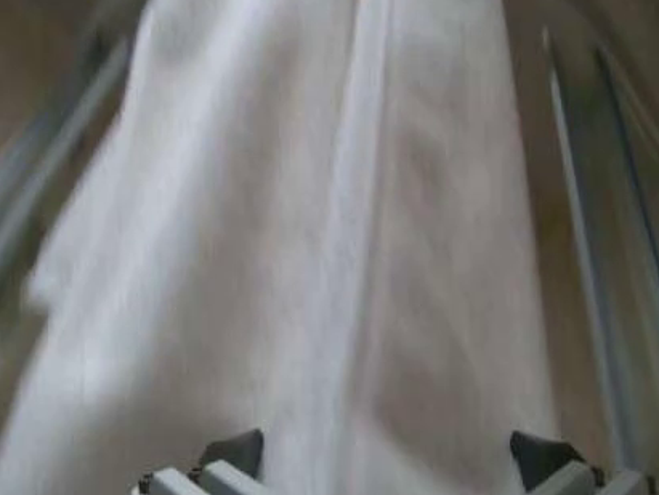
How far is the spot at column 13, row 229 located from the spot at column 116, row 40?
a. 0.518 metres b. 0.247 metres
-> b.
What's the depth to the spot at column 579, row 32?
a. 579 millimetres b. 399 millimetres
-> a.
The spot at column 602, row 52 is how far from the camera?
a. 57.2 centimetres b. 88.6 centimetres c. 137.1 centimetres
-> a.
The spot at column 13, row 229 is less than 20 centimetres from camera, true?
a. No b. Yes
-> a.
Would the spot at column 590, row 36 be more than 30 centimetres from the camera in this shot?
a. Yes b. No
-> a.
